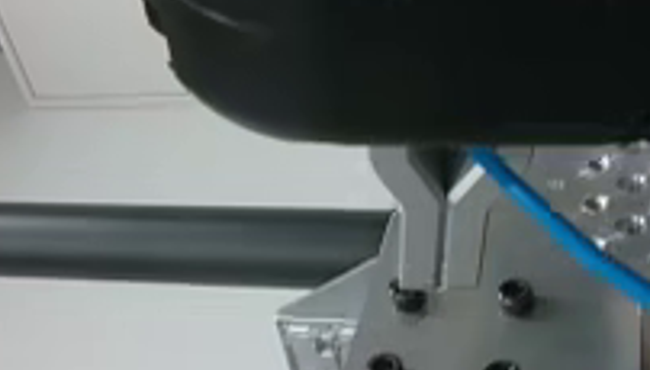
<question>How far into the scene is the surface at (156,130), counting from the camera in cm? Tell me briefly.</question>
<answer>Maybe 171 centimeters.</answer>
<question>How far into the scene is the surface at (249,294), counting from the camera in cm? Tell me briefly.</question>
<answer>Maybe 135 centimeters.</answer>
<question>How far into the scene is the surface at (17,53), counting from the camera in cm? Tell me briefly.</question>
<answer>Maybe 178 centimeters.</answer>
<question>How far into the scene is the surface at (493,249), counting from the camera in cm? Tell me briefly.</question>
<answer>Maybe 28 centimeters.</answer>
